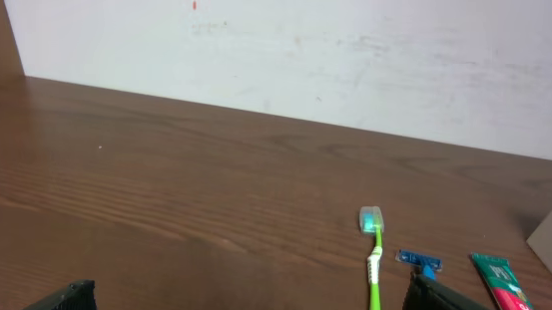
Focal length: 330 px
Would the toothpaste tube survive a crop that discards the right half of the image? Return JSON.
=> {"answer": "no"}
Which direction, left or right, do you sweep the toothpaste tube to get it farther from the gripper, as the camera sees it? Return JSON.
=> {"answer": "right"}
